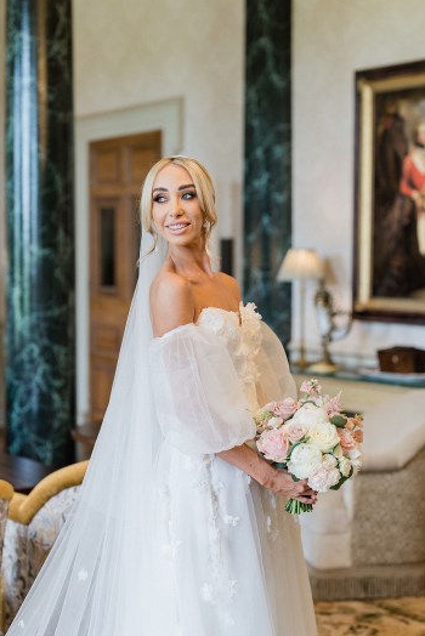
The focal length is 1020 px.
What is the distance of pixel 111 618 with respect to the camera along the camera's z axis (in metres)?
2.81

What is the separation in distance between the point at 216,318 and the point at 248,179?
479 cm

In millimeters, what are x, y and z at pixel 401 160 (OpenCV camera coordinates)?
(1214, -1011, 6548)

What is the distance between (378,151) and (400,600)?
3051 millimetres

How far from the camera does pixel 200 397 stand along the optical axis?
2710mm

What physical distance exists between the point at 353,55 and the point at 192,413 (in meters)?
4.69

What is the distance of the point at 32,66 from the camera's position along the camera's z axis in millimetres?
5651

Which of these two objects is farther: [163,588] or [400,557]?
[400,557]

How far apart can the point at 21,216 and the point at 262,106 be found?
7.61 ft

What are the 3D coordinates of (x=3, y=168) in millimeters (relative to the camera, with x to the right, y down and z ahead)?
(-1952, -1397, 9476)

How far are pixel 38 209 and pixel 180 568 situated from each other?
3359 mm

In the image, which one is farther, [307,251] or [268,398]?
[307,251]

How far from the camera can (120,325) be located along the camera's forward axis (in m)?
8.97

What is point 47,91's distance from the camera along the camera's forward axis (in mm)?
5668

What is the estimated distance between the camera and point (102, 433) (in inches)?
116

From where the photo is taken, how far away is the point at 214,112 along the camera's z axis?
26.3ft

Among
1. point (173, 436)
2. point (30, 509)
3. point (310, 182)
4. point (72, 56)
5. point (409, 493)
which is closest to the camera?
point (173, 436)

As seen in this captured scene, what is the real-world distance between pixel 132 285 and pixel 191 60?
1.97m

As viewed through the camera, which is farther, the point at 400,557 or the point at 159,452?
the point at 400,557

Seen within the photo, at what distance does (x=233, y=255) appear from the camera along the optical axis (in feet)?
25.8

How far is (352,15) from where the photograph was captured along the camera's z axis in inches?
268

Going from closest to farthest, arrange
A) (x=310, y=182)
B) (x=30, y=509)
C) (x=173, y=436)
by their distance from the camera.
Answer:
(x=173, y=436)
(x=30, y=509)
(x=310, y=182)

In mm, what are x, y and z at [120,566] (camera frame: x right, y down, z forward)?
(-256, 692, 2844)
